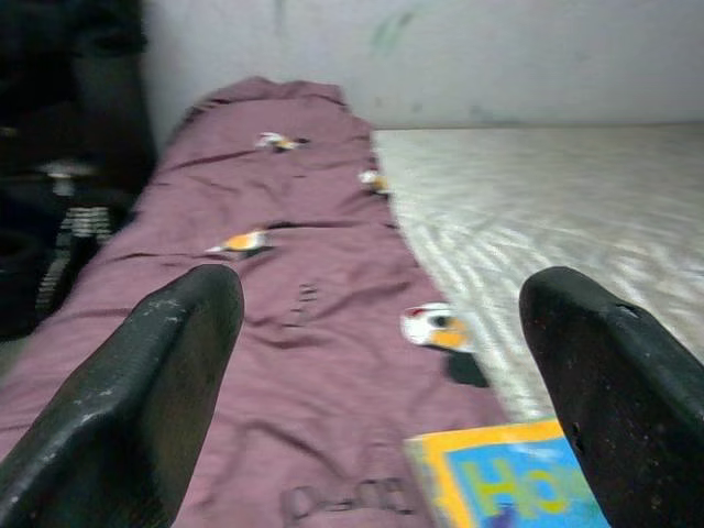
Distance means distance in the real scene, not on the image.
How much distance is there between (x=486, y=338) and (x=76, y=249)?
35.49 inches

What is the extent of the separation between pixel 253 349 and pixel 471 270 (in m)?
0.34

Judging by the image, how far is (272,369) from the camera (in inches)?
17.56

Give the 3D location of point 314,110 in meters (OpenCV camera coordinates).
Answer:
(-0.104, -0.402, 1.191)

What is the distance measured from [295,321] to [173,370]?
435 mm

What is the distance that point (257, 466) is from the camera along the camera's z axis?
31.9 centimetres

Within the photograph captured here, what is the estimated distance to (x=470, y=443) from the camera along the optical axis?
1.169 ft

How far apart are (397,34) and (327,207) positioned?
76.0cm

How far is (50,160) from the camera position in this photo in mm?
978

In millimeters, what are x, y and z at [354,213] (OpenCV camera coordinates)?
(2, -81, 757)

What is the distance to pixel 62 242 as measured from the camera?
3.253 ft

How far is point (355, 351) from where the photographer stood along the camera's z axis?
0.46 meters

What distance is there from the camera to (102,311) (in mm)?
531

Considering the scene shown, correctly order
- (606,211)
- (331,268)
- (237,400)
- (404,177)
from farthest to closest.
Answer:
(404,177) → (606,211) → (331,268) → (237,400)

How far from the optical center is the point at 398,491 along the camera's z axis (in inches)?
12.13

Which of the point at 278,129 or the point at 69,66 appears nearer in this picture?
the point at 69,66

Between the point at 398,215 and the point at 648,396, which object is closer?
the point at 648,396
